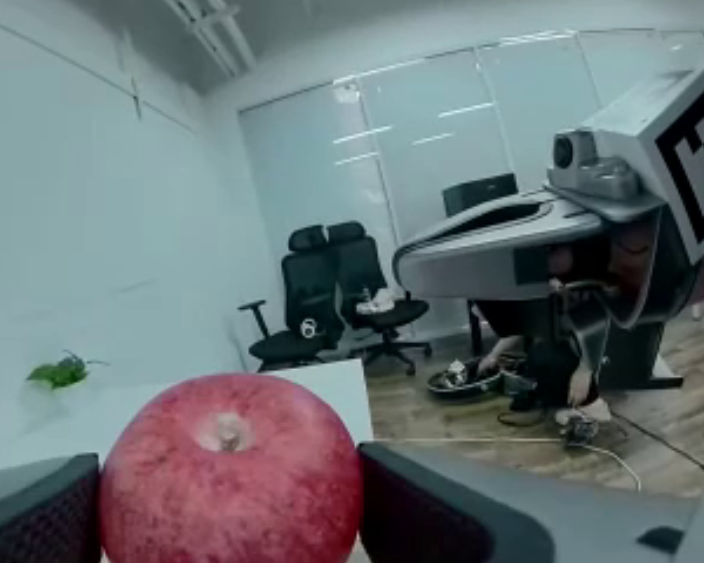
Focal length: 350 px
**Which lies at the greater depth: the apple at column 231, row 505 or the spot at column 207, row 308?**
The spot at column 207, row 308.

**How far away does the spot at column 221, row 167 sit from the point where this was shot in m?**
2.90m.

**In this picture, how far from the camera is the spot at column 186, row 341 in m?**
1.72m.

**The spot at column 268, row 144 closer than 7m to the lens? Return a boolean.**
True

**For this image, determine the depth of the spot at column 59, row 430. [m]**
0.68m.

